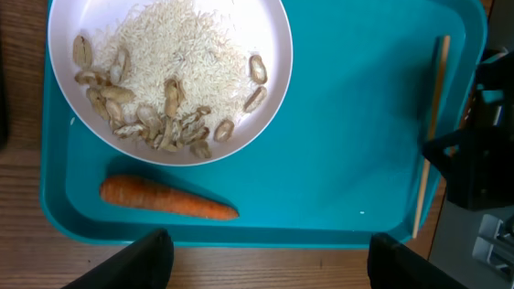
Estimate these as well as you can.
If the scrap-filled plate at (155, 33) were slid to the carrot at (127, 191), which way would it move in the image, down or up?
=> Down
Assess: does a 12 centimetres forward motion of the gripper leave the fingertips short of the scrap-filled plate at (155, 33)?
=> Yes
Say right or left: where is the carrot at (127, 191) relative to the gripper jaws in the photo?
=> Left
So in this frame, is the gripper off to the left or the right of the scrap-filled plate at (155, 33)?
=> Right
